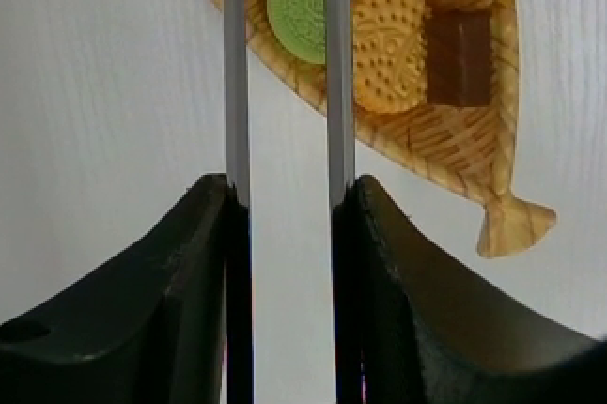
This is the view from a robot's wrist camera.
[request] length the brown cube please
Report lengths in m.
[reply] Maybe 0.036 metres.
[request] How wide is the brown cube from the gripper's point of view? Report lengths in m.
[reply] I'd put it at 0.024 metres.
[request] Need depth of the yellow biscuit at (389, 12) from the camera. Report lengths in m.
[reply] About 0.275 metres from the camera.
